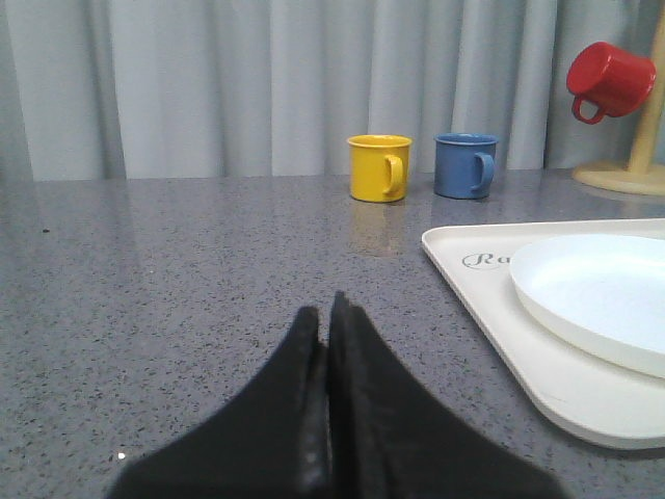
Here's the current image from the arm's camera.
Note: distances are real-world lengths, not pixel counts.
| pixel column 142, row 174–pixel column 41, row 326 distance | 40.8 cm |
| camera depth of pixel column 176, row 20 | 65.0 cm |
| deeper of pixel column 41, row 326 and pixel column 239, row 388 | pixel column 41, row 326 |
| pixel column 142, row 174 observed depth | 70.7 cm |
